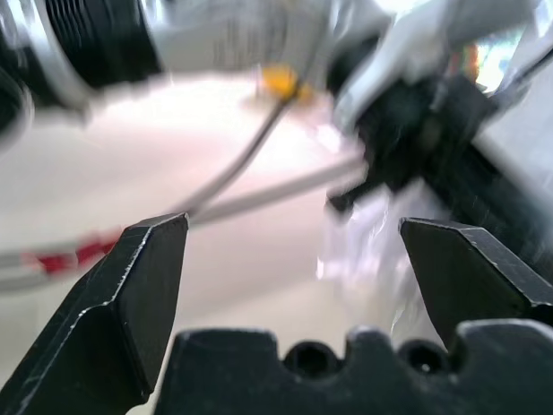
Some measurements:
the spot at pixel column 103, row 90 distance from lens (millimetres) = 184
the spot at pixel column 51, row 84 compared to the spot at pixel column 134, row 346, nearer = spot at pixel column 134, row 346
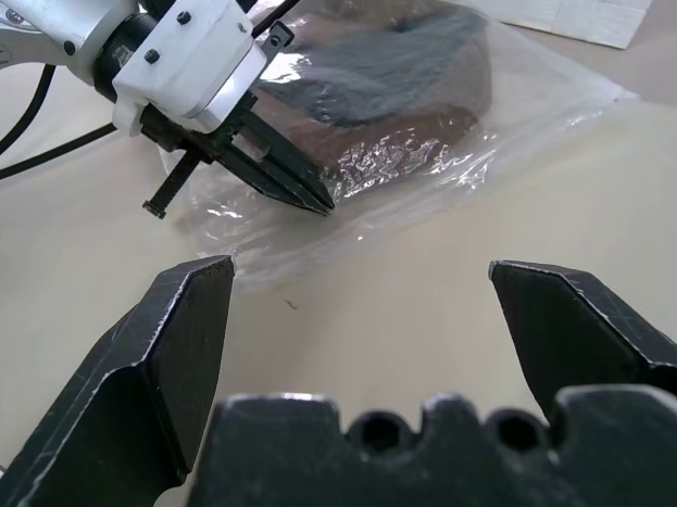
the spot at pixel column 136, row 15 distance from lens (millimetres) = 189
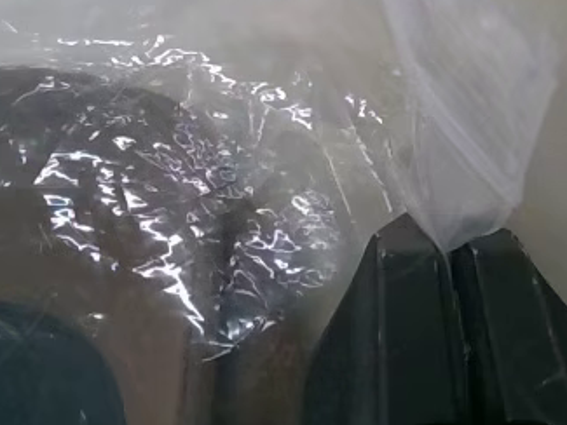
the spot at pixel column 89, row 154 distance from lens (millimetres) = 112
